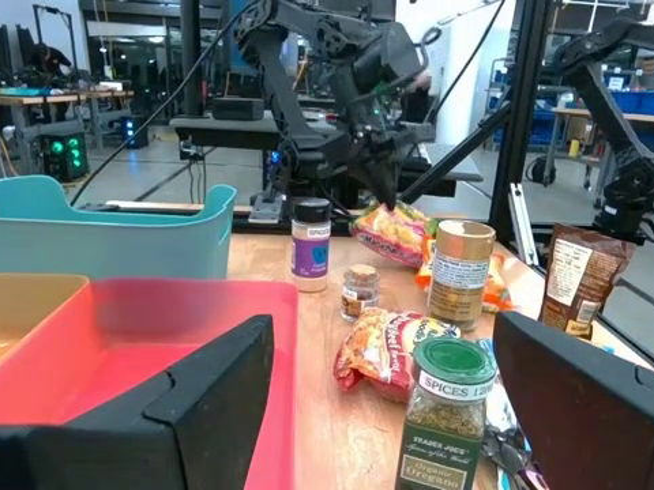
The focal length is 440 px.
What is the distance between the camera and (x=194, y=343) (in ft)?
1.380

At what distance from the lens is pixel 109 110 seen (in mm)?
5261

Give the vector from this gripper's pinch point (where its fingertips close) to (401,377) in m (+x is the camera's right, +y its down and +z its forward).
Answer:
(0.044, 0.082, 0.228)

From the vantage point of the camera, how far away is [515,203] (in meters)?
0.730

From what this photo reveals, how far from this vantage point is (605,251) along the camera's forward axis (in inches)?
11.52

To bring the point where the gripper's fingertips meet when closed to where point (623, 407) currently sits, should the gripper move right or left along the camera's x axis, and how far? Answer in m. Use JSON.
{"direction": "right", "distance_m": 0.030}

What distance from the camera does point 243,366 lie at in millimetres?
83

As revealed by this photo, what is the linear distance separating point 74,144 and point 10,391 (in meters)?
4.721

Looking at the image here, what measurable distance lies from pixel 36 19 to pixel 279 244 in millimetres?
5130

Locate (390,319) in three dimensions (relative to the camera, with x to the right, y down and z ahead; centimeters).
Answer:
(5.8, 6.8, 40.4)

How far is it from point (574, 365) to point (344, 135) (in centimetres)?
53.3

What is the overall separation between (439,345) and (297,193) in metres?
0.545

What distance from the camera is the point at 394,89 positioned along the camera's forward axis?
0.547 meters

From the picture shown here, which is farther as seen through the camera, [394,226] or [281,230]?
[281,230]

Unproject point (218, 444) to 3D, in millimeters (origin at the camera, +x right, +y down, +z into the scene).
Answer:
(-18, 33, 73)

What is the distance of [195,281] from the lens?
1.315 feet

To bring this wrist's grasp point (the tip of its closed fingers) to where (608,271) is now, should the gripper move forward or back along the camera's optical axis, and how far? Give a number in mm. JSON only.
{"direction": "forward", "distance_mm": 187}

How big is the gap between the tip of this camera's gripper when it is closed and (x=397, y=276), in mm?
499

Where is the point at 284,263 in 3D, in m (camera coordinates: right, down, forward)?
(-0.061, 0.026, 0.631)

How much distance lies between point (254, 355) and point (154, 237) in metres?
0.331

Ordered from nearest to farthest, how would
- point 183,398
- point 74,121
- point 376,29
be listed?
point 183,398, point 376,29, point 74,121

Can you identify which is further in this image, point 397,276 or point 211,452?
point 397,276

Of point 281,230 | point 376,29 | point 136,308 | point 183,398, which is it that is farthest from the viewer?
point 281,230

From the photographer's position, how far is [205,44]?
112.9 centimetres

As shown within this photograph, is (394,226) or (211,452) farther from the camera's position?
(394,226)

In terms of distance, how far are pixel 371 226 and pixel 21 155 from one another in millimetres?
4539

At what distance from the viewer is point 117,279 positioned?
394mm
